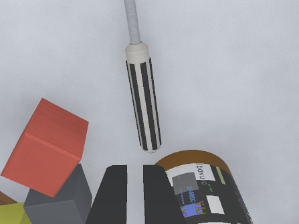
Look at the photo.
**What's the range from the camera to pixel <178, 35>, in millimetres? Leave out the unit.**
178

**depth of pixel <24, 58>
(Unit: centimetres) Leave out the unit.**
18

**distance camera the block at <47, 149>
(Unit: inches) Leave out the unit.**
6

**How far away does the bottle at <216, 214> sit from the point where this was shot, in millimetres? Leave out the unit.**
170

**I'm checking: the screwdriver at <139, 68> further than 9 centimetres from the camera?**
Yes.

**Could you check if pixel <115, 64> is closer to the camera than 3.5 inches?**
No.

